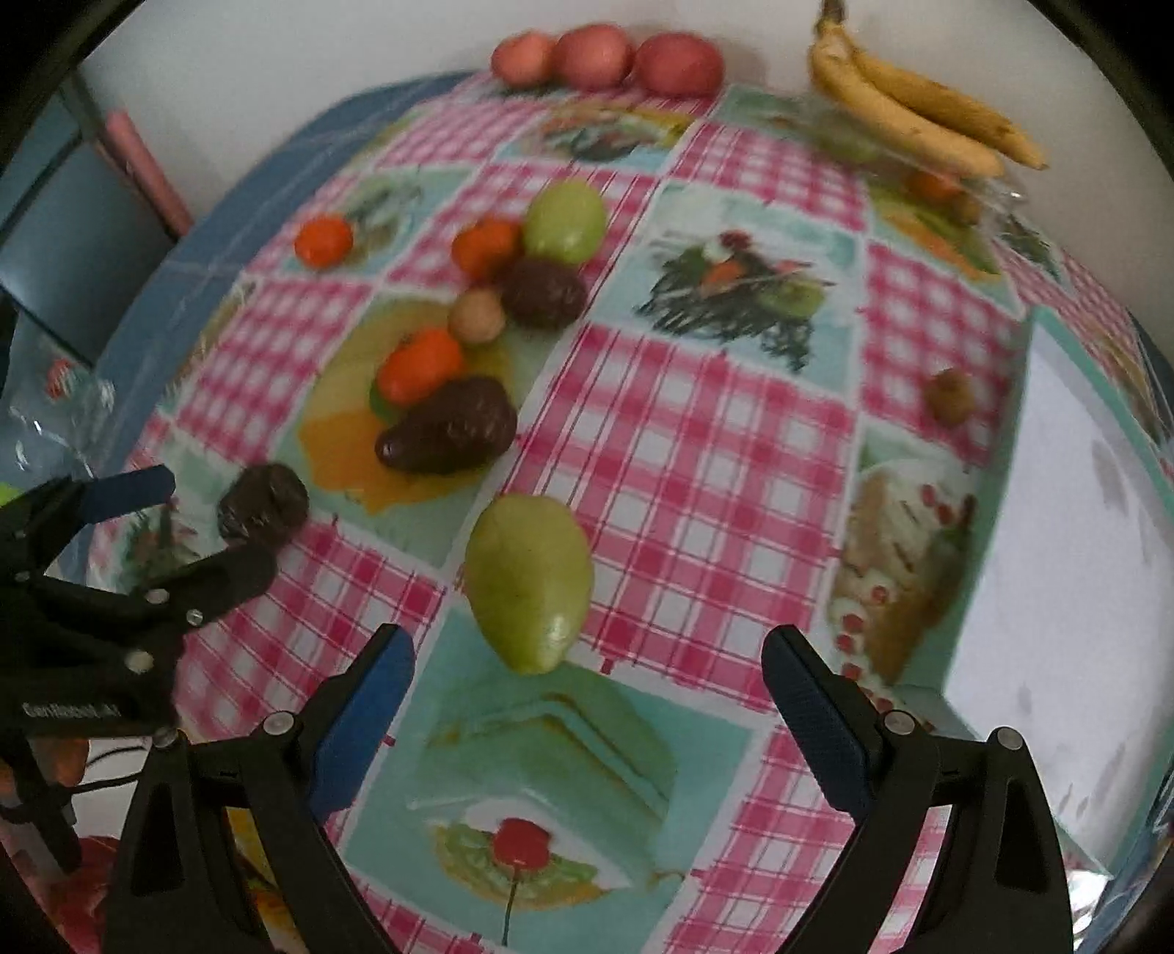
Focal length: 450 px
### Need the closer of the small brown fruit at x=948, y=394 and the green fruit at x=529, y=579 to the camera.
The green fruit

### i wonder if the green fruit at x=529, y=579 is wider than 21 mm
Yes

